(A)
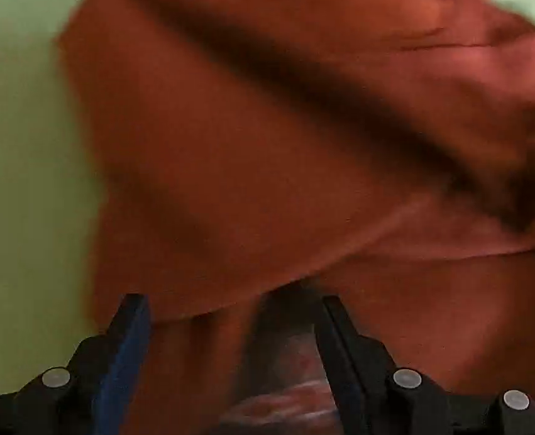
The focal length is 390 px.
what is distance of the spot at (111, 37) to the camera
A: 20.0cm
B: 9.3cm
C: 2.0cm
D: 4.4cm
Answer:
A
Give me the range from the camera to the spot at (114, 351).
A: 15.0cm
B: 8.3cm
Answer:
B
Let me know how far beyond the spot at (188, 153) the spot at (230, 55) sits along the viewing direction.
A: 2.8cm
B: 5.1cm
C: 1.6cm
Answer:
A
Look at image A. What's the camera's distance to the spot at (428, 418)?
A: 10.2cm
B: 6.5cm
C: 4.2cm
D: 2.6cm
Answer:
B
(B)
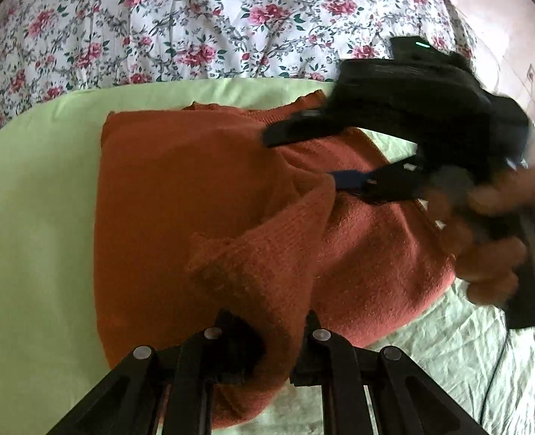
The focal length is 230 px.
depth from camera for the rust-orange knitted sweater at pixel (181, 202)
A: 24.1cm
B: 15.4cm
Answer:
B
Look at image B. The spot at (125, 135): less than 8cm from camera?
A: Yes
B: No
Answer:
B
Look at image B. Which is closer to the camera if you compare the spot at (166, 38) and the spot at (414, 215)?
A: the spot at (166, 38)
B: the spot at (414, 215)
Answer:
B
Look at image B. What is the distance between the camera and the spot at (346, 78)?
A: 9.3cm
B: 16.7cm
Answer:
A
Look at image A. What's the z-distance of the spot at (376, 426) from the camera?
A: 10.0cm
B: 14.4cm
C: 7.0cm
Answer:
C
